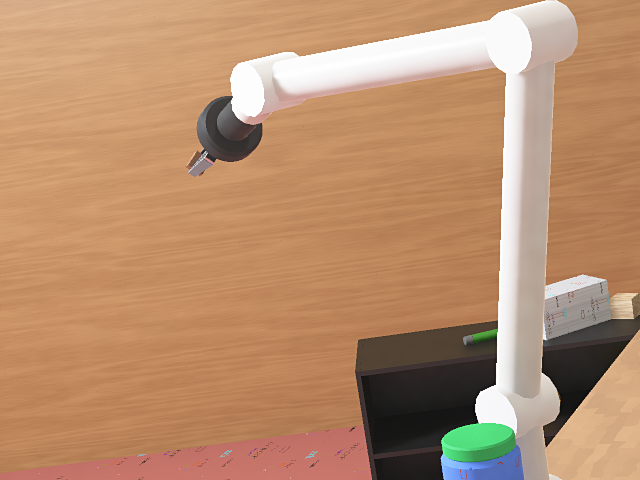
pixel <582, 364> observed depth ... 10 feet
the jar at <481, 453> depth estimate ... 5 feet
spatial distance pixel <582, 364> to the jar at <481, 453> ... 5 feet
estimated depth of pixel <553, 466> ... 6 feet
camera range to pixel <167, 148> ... 15 feet
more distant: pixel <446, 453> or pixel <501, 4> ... Pixel <501, 4>
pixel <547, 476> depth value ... 6 feet
